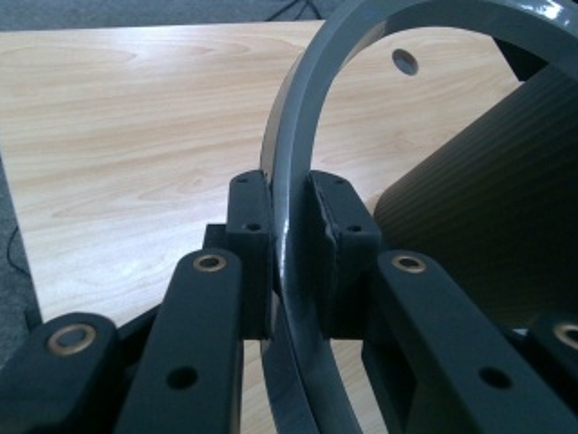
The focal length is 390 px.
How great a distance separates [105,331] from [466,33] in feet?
2.689

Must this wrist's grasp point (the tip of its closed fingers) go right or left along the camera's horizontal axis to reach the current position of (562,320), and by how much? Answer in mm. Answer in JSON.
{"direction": "right", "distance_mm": 43}

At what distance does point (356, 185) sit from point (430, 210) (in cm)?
12.2

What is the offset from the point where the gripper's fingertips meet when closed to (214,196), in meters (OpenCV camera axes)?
(-0.081, -0.028, 0.289)

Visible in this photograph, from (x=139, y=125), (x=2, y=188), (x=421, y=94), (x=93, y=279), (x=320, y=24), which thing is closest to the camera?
(x=93, y=279)

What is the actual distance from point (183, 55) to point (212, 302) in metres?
0.449

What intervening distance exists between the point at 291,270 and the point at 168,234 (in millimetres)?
297

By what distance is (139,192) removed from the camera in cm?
37.0

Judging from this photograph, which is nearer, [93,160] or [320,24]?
[93,160]

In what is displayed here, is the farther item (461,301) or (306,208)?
(306,208)

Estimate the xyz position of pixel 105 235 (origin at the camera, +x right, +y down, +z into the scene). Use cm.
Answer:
(-16.7, 1.7, 34.3)

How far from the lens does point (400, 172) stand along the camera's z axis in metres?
0.524

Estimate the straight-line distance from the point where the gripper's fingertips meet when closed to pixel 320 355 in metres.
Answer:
0.034

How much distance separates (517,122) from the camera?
302 mm

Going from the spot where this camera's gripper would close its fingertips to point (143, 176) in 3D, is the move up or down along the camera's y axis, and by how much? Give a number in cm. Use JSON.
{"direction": "up", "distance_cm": 4.7}

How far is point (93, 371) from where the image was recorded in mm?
52

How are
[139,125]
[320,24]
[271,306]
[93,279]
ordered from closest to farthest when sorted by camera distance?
1. [271,306]
2. [93,279]
3. [139,125]
4. [320,24]

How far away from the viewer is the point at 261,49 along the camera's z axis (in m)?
0.501

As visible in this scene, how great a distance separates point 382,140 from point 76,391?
0.522 m

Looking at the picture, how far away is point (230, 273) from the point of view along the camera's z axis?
72mm

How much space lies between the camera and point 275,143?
0.350ft

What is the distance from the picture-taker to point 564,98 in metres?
0.264

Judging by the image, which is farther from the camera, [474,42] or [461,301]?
[474,42]

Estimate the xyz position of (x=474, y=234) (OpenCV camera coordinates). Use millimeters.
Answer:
(152, 14, 332)

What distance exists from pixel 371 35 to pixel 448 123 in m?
0.507

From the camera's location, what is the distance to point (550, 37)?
6.85 inches

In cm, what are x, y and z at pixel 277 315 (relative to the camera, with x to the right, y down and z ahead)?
(-0.3, 2.3, 9.2)
